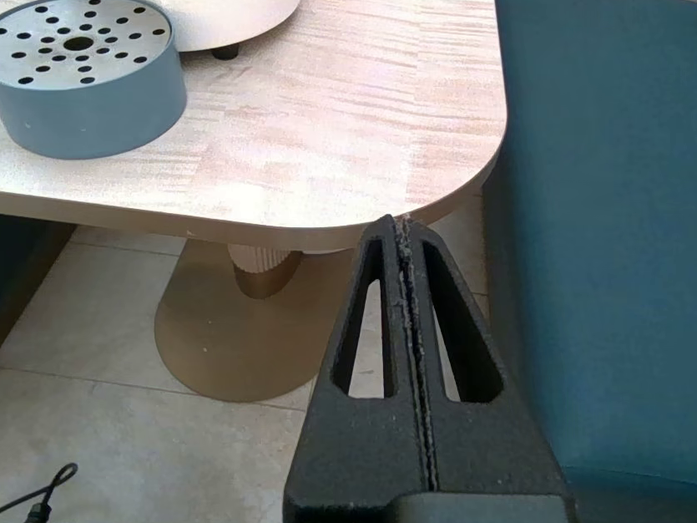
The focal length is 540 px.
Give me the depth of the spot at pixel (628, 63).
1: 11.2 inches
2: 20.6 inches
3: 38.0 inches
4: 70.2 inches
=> 3
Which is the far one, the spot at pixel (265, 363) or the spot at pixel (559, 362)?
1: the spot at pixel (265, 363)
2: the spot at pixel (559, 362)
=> 1
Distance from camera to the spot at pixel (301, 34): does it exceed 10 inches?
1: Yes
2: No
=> 1
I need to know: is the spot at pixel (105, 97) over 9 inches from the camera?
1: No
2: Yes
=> 2
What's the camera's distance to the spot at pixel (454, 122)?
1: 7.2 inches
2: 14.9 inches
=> 2
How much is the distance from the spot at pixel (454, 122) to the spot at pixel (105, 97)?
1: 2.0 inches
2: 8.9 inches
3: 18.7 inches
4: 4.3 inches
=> 2
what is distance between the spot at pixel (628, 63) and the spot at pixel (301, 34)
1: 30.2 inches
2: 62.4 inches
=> 1
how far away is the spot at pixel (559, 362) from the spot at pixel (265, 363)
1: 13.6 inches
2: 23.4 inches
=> 2
